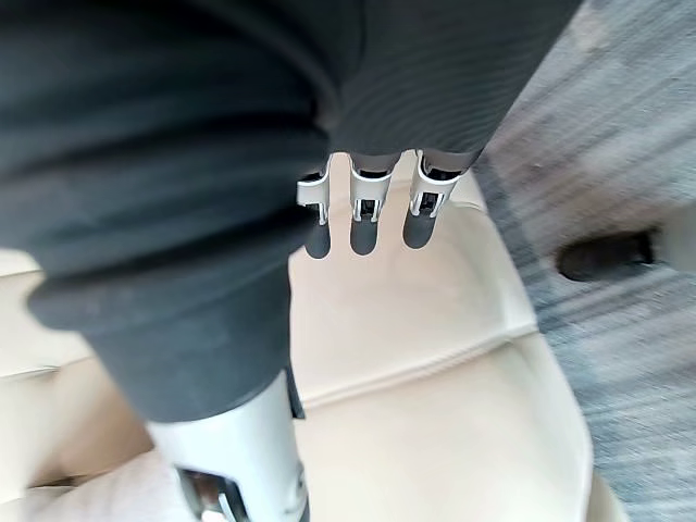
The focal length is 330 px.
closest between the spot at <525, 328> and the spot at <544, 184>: the spot at <525, 328>
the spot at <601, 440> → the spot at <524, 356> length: 30 cm
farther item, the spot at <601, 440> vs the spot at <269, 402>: the spot at <601, 440>
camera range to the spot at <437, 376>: 32 cm
